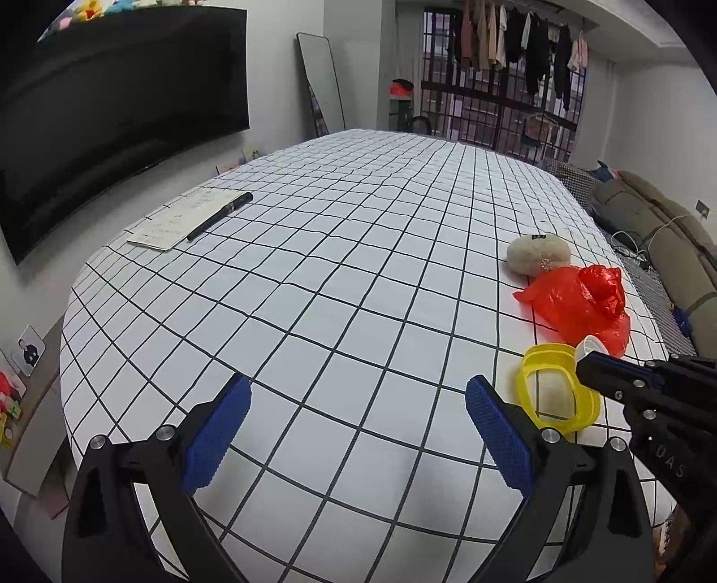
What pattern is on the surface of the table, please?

A grid of black lines on white.

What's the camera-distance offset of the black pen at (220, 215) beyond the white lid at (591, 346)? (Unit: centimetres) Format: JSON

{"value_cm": 21.9}

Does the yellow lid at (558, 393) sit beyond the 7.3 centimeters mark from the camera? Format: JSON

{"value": true}

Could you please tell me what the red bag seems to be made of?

It seems to be made of thin plastic.

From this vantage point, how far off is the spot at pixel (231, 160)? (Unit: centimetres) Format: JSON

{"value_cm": 138.5}

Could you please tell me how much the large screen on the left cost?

Sorry, the photo can't show its price.

